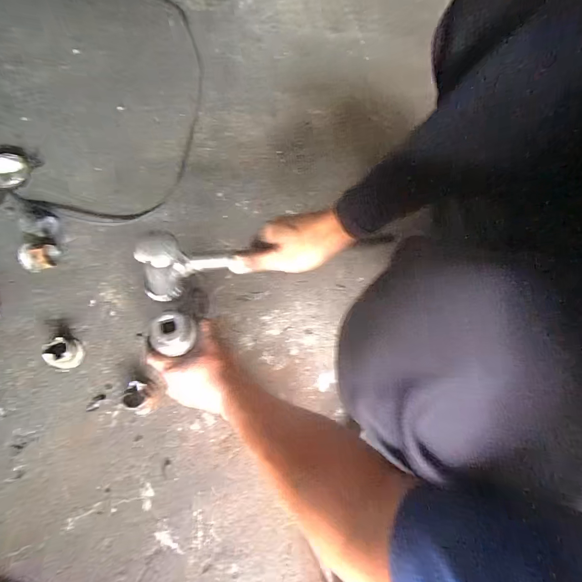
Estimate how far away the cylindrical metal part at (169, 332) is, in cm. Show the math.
Endpoints: (147, 334), (197, 334)
Physical size: about 6.9 cm
Apparent size = 197 - 147 = 50 px
Focal length: about 350 px
Distance = focal length * physical size / apparent size = 350 * 6.9 / 50 = 48.3 cm
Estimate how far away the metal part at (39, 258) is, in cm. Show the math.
Endpoints: (16, 255), (60, 256)
Physical size: about 8.0 cm
Apparent size = sqrt((60 - 16)^2 + (256 - 255)^2) = 44 px
Distance = focal length * physical size / apparent size = 350 * 8.0 / 44 = 63.6 cm
